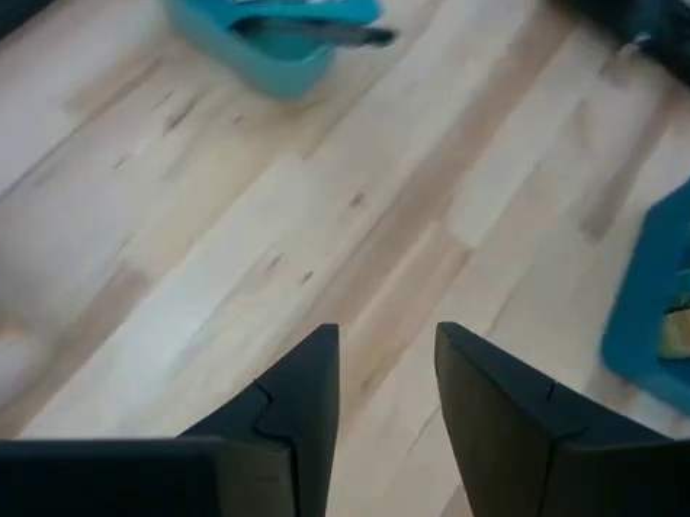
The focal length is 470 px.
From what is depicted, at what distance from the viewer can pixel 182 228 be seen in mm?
358

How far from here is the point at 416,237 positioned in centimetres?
38.5

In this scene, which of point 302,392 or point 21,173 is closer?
point 302,392

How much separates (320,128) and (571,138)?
0.235m

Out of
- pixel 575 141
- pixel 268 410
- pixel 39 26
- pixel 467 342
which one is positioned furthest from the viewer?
pixel 575 141

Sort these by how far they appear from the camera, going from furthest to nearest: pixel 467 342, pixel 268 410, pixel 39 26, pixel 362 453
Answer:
pixel 39 26
pixel 362 453
pixel 467 342
pixel 268 410

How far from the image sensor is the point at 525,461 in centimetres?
6.4

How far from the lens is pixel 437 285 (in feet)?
1.236

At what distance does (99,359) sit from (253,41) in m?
0.282

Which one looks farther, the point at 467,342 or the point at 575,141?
the point at 575,141

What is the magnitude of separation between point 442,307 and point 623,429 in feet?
1.038

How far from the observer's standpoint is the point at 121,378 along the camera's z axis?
0.325 m

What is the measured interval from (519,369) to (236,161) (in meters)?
0.335

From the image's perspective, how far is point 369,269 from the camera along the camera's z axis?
0.372m

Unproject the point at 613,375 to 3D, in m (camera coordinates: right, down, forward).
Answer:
(0.220, 0.096, 0.379)

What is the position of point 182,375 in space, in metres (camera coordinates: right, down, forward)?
(-0.114, 0.082, 0.331)

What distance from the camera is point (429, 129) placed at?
1.355 ft

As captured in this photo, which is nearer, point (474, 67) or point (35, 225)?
point (35, 225)

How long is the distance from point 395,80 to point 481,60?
0.090m

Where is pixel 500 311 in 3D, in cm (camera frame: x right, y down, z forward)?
(12.6, 4.3, 37.9)

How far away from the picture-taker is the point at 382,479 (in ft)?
1.091

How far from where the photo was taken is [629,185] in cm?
43.0
